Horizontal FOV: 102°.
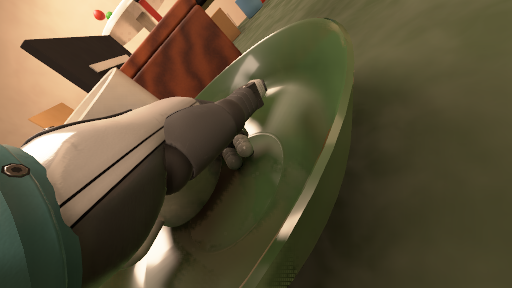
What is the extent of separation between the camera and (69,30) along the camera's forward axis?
2.391m

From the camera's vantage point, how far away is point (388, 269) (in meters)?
0.081

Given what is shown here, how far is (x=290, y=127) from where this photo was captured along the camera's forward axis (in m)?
0.167

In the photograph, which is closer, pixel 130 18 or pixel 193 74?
pixel 193 74

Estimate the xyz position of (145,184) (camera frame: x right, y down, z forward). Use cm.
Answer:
(-3.4, 1.2, 6.4)

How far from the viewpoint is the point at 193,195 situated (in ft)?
0.571

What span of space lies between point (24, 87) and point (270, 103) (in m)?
3.761

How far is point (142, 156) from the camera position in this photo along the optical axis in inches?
2.62

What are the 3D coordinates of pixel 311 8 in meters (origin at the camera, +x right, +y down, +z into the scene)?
(0.102, -0.249, 0.384)

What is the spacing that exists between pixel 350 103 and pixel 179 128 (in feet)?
0.215

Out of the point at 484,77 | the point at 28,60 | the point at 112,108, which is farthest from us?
the point at 28,60

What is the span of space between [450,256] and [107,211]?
0.108 m

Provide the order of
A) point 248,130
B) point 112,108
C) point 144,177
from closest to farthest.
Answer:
point 144,177 < point 112,108 < point 248,130

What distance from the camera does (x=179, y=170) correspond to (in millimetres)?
81

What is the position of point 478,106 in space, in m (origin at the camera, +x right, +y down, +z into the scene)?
(0.100, -0.017, 0.094)

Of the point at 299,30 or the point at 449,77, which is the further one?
the point at 299,30

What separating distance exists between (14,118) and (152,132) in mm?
4066

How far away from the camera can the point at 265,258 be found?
0.157 ft

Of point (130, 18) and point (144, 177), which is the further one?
point (130, 18)

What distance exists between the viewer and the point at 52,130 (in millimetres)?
62

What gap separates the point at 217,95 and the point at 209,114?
17.1cm

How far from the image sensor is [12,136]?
280.0 centimetres

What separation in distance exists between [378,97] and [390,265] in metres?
0.101
